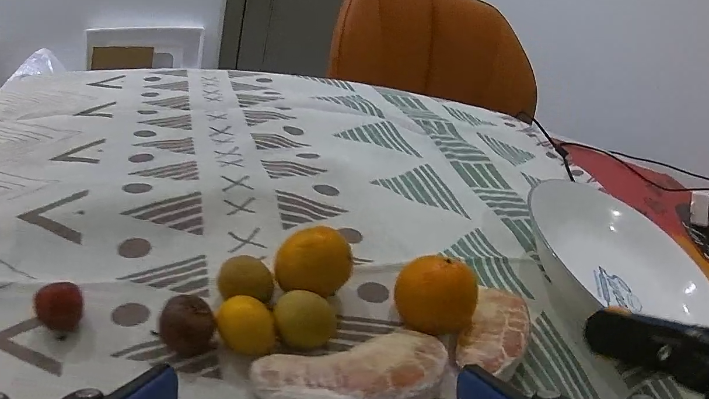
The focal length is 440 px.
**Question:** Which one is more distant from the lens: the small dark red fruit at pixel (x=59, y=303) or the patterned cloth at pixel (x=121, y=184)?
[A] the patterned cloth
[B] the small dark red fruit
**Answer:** A

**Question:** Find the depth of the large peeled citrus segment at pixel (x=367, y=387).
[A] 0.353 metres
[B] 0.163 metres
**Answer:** B

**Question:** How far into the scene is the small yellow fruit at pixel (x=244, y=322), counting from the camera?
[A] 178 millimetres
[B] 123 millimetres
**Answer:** A

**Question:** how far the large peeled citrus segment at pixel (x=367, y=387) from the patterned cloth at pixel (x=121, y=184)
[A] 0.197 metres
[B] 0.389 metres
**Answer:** A

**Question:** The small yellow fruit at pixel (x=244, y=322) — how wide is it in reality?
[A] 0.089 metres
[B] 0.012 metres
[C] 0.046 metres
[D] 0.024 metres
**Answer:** D

